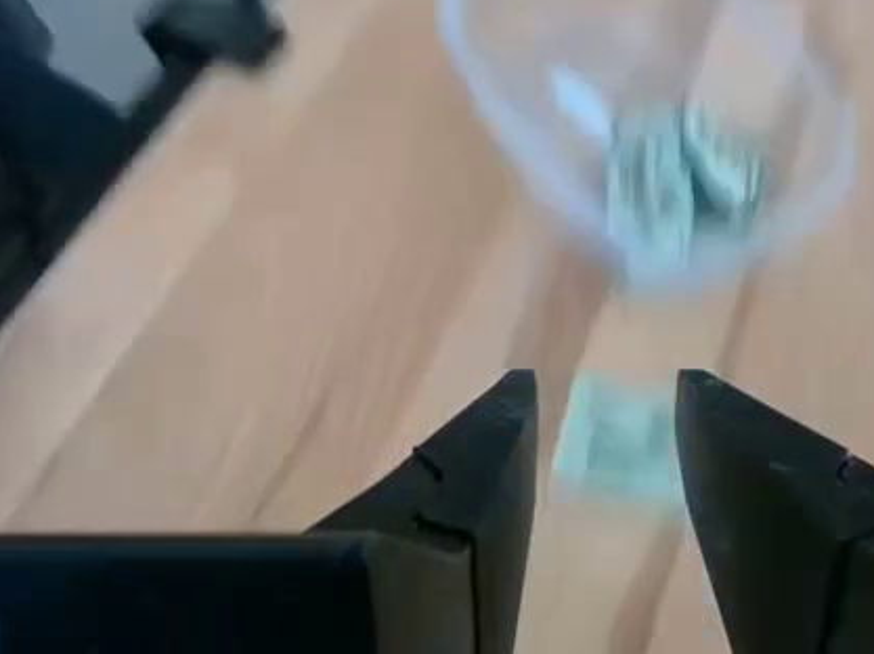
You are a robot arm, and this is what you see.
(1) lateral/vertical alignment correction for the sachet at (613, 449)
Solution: 0.5 inches right / 2.6 inches down
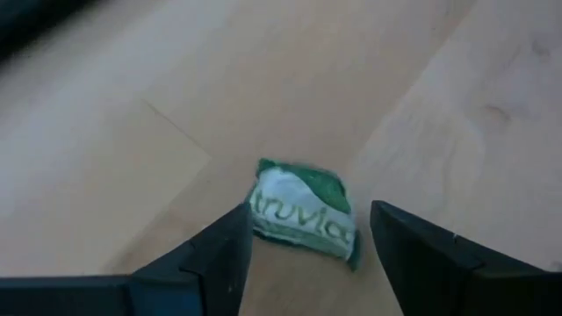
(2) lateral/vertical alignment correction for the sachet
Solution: 0.1 inches left / 0.2 inches up
